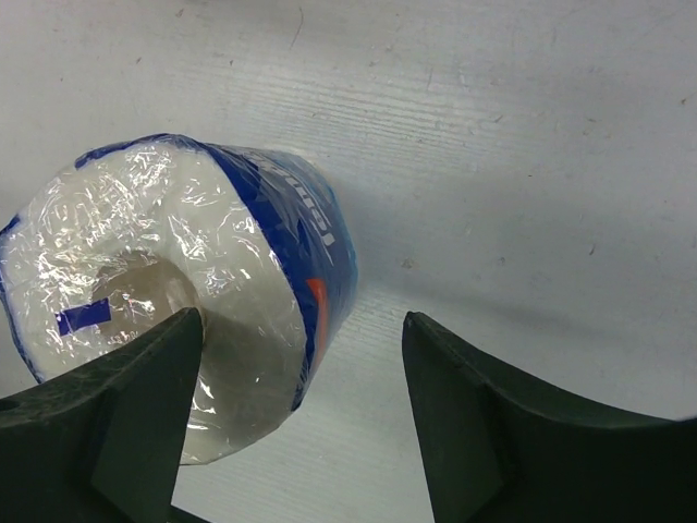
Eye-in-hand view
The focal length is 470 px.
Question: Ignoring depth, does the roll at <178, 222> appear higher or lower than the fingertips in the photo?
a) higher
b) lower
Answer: a

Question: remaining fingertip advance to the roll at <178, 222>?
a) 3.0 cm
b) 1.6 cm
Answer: b

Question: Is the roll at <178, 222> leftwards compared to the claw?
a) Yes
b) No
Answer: a

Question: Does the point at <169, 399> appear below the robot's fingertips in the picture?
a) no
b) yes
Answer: b

